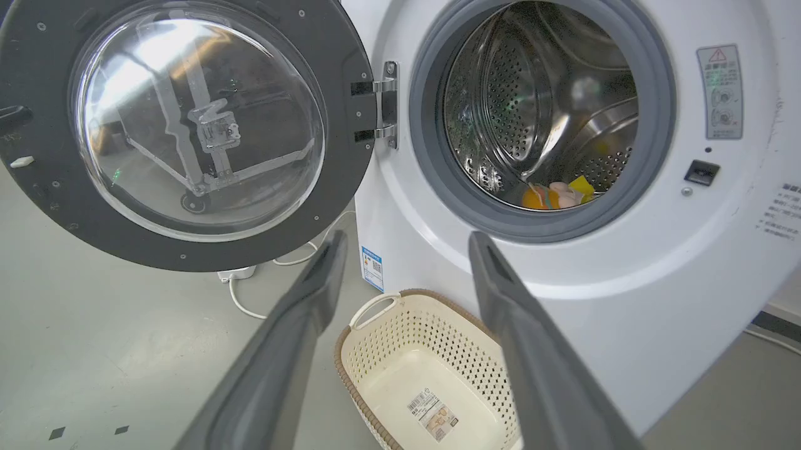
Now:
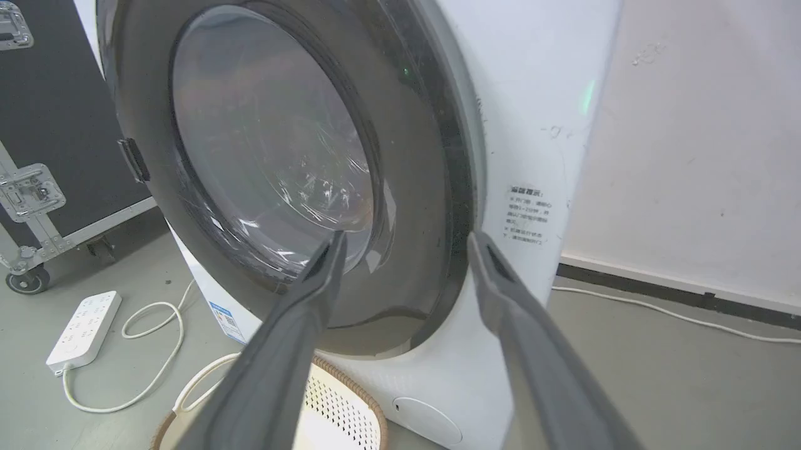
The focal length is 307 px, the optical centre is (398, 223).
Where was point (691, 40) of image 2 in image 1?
out of view
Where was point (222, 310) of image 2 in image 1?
[372, 256]
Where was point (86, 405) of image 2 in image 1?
[249, 310]
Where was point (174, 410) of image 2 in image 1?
[350, 325]
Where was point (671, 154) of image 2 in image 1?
out of view
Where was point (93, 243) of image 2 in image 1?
[250, 181]
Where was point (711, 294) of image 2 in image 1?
out of view
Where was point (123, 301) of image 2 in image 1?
hidden
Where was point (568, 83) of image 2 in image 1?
out of view
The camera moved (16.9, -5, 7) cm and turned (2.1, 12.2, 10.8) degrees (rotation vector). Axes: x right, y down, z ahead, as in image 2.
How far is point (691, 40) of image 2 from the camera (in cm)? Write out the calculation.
Match in image 1: out of view, so can't triangulate
Depth by eye: about 50.5 cm
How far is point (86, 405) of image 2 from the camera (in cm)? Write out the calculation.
Match in image 1: (249, 310)
Lens distortion: too large to triangulate
Depth by eye: about 59.0 cm
